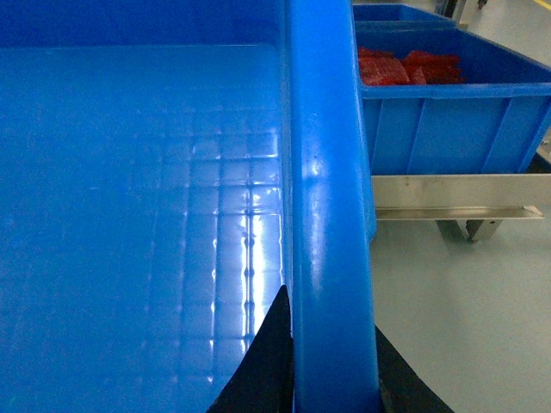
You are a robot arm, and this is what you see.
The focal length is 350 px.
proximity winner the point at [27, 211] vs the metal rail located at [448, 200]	The point at [27, 211].
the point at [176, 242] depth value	23.5 centimeters.
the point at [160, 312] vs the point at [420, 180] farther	The point at [420, 180].
